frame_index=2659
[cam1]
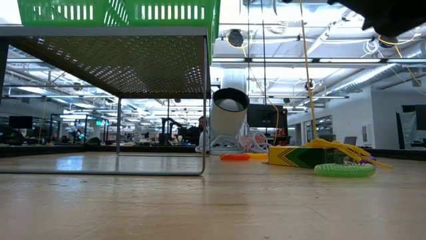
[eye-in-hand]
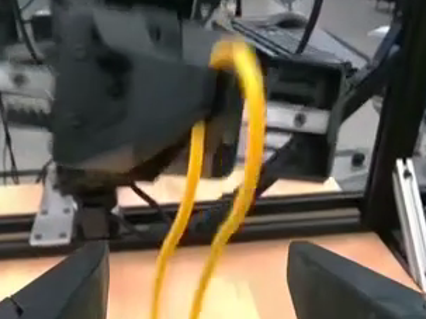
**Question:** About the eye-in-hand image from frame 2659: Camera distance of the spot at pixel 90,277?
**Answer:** Looking through the camera, the spot at pixel 90,277 is about 3 inches away.

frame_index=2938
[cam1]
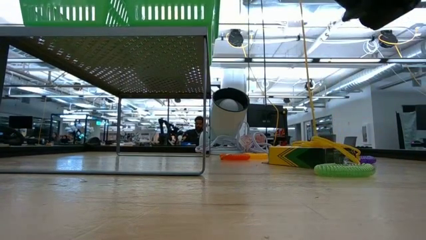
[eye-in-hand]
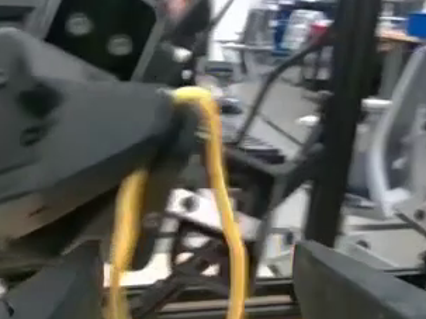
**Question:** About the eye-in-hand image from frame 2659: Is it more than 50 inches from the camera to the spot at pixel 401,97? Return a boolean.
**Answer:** false

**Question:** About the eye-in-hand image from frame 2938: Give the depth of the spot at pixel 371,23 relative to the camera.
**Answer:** The camera's distance to the spot at pixel 371,23 comes out to 19 inches.

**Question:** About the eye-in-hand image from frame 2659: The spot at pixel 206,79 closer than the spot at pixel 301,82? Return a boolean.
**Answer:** true

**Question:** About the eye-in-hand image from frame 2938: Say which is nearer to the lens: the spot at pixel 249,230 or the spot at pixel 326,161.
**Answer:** Between the spot at pixel 249,230 and the spot at pixel 326,161, the lens is nearest to the spot at pixel 249,230.

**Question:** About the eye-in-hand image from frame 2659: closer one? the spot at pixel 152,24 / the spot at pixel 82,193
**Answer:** The nearer to the camera, of the spot at pixel 152,24 and the spot at pixel 82,193, is the spot at pixel 152,24.

